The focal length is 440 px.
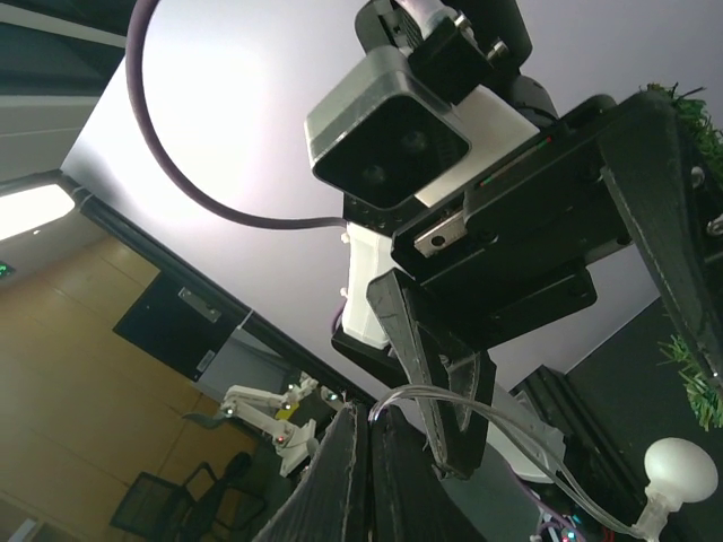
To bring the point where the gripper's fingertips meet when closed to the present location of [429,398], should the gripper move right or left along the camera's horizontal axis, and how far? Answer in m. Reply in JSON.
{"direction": "right", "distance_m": 0.021}

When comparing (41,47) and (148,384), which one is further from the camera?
(148,384)

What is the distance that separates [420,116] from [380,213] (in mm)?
157

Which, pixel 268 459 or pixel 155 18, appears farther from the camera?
pixel 268 459

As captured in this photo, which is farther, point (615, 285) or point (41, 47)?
point (41, 47)

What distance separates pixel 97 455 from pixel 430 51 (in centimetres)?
389.2

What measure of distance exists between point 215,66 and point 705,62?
0.76m

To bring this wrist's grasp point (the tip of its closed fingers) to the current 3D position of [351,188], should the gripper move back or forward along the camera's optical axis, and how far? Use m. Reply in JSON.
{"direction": "forward", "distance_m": 0.058}

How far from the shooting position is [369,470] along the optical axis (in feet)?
0.25

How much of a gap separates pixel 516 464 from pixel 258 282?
1.715 ft

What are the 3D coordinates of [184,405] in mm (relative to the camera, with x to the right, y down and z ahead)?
(-1432, 1111, 3657)

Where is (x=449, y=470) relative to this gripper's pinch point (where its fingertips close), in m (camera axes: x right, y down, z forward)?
(0.025, 0.027, 0.039)

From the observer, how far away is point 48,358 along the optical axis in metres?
3.35

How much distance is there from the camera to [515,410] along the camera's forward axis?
51.0cm

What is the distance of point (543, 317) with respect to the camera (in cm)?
18.7

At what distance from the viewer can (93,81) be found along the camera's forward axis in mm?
3217

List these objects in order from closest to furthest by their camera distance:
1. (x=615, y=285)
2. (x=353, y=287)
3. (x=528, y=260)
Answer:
(x=528, y=260) < (x=353, y=287) < (x=615, y=285)

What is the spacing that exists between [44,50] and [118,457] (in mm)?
2807

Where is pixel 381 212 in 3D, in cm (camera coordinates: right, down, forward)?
(1.6, -3.9, 28.8)

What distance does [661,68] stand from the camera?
0.69m

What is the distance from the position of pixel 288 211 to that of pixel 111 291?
144.07 inches

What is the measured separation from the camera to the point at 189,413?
3484 millimetres

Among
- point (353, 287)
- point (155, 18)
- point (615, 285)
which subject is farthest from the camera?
point (615, 285)

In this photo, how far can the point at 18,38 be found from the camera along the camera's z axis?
97.03 inches

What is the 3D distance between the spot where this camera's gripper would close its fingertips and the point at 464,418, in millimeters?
70

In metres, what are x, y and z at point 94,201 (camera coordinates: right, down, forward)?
(-0.449, -0.121, 0.750)

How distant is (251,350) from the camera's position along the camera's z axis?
12.184 ft
